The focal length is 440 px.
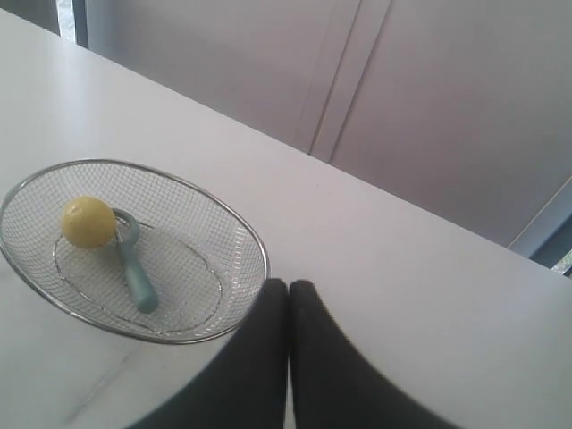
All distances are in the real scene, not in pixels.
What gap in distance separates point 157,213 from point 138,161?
5.12 inches

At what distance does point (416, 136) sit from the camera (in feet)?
3.83

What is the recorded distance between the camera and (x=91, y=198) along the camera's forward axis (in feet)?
1.68

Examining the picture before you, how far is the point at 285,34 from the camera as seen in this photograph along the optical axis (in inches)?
45.33

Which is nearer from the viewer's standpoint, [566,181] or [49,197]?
[49,197]

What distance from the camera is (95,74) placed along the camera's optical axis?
32.30 inches

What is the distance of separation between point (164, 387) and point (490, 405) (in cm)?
36.5

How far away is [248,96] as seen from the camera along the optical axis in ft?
4.35

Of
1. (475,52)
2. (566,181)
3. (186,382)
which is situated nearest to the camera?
(186,382)

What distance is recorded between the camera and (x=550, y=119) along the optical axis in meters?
1.00

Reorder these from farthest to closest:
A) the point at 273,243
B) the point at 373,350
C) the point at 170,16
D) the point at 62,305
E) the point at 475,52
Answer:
the point at 170,16
the point at 475,52
the point at 273,243
the point at 373,350
the point at 62,305

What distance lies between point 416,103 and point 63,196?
33.82 inches

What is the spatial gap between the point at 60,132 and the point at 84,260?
0.26 metres

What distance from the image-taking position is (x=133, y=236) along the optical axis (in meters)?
0.56

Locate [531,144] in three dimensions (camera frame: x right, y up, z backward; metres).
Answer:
(0.581, 0.121, -1.048)

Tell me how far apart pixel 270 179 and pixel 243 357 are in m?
0.64

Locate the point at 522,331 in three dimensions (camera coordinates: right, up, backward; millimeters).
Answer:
(320, -183, -600)

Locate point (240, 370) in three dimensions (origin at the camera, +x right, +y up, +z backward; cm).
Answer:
(-0.7, -3.0, -7.5)

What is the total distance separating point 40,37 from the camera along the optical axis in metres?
0.87

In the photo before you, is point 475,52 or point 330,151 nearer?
point 475,52

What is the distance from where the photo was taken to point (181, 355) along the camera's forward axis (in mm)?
470

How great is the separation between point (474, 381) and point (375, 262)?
18.8cm

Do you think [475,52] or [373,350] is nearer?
[373,350]
